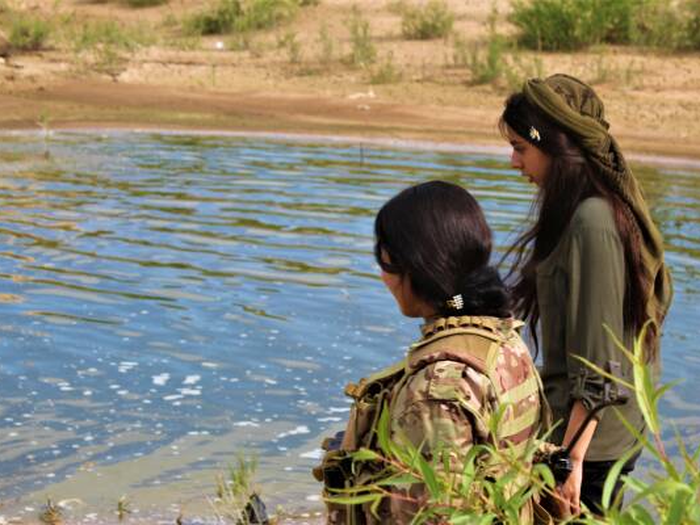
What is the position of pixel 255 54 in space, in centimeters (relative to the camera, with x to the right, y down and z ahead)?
(-141, -310, 2113)

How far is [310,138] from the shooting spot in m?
16.2

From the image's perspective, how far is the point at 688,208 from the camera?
12.1 meters

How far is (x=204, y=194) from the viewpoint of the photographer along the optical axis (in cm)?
1201

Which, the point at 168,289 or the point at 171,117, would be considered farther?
the point at 171,117

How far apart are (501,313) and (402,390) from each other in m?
0.28

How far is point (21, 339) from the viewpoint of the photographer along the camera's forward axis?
7507mm

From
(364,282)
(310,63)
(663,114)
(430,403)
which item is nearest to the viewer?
(430,403)

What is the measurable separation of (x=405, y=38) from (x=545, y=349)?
18.7 metres

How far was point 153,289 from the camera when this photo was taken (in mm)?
8638

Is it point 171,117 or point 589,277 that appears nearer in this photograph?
point 589,277

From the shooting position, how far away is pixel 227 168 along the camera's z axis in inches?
540

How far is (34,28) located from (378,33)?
5210mm

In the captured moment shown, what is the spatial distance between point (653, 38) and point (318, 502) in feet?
50.7

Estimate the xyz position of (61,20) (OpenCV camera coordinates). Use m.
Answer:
(-4.74, -3.98, 23.33)

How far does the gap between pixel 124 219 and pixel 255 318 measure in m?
2.98

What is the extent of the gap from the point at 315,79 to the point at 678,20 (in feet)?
16.8

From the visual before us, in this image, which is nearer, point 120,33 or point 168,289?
point 168,289

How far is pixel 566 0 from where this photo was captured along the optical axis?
1931 centimetres

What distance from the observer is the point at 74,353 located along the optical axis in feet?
23.9

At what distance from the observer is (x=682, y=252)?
33.2ft

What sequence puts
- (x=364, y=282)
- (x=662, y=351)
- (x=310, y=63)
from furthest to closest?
(x=310, y=63) > (x=364, y=282) > (x=662, y=351)

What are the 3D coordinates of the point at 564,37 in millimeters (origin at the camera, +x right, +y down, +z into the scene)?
(2986, -3142, 19766)
